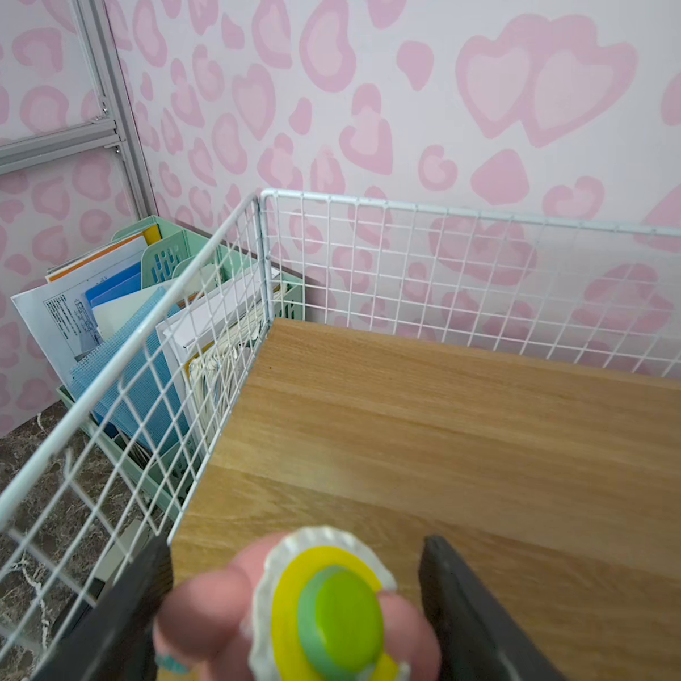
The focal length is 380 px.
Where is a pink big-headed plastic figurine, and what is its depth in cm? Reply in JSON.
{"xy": [301, 613], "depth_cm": 6.6}
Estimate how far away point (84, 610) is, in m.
0.439
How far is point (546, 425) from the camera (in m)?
0.166
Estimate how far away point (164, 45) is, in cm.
51.6
